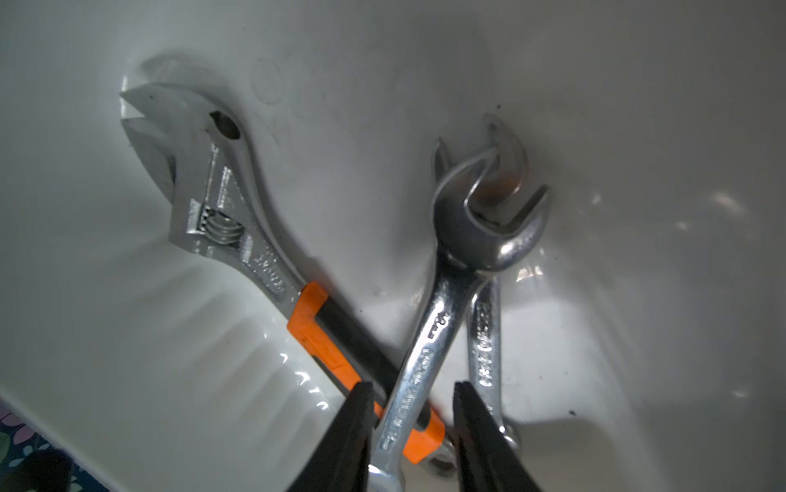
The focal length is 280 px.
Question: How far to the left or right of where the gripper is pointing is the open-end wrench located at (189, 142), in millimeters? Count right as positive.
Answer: -66

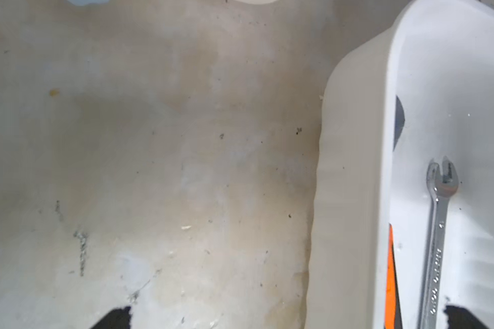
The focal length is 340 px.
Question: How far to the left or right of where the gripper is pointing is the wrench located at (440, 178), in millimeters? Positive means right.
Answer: 97

